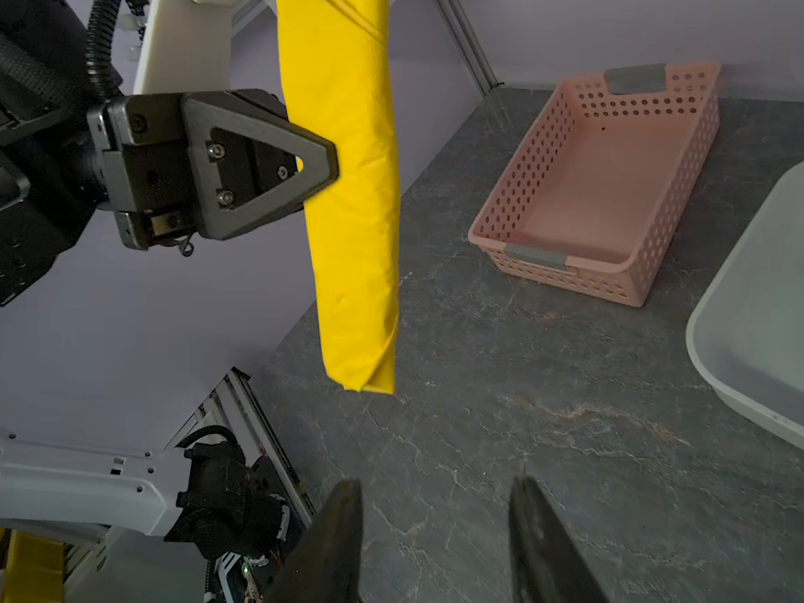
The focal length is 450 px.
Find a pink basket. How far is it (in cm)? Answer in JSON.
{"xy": [581, 214], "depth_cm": 60.1}
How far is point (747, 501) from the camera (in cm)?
34.8
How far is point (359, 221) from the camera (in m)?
0.198
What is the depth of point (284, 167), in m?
0.239
